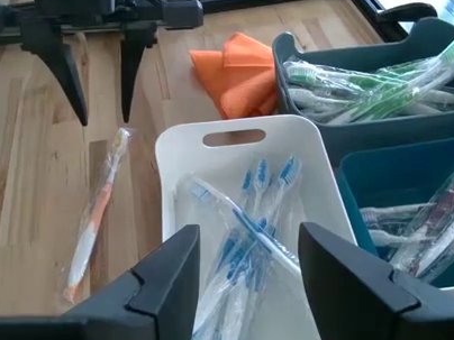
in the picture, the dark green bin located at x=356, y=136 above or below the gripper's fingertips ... above
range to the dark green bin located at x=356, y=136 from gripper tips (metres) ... 0.237
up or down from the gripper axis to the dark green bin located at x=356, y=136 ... down
